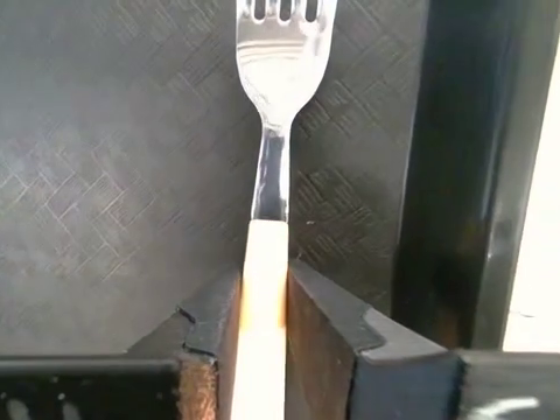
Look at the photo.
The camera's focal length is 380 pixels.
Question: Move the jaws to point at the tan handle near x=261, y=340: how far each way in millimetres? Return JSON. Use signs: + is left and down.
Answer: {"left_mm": 2, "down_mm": 10}

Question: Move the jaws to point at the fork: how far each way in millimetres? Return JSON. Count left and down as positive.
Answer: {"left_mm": -4, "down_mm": -61}

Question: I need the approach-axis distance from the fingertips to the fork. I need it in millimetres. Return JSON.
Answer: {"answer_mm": 11}

